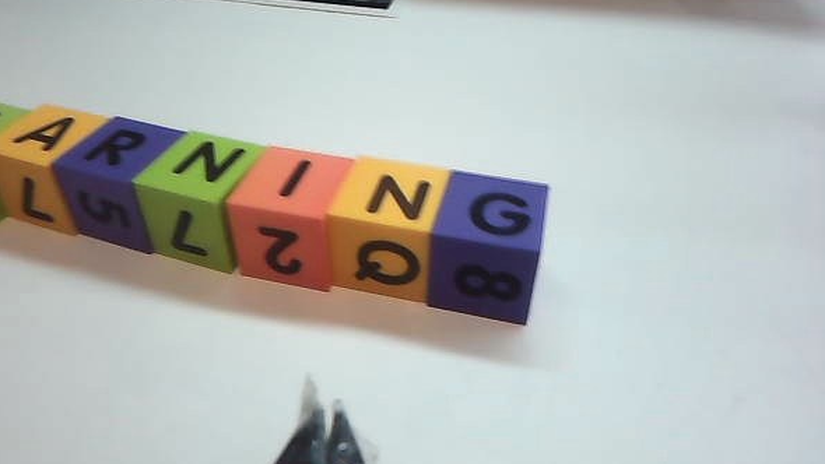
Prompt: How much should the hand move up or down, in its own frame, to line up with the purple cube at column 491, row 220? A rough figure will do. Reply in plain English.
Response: In the end effector's frame, the vertical correction needed to align with the purple cube at column 491, row 220 is 9 cm down.

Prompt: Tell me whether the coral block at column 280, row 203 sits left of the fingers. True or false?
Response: True

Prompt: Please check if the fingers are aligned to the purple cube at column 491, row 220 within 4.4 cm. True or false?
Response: False

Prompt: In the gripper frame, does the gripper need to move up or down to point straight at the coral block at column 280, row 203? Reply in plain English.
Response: In the gripper frame, the vertical direction toward the coral block at column 280, row 203 is down.

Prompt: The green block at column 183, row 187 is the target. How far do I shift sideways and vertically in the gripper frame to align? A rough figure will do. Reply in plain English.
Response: Move 10 cm to the left and 9 cm down.

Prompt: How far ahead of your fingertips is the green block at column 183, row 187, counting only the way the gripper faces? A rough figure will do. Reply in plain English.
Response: 20 cm ahead.

